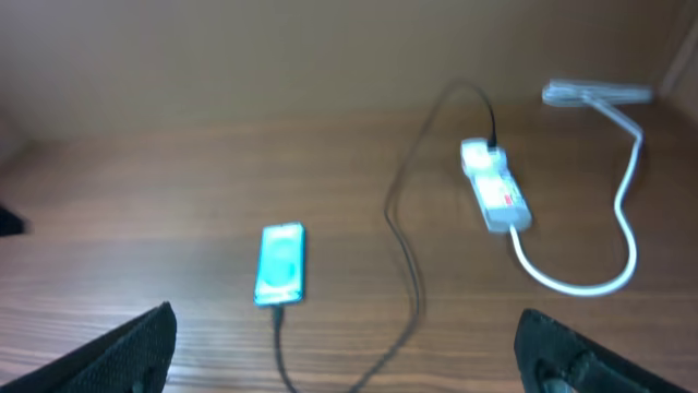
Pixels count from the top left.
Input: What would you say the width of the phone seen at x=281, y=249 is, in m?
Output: 0.071
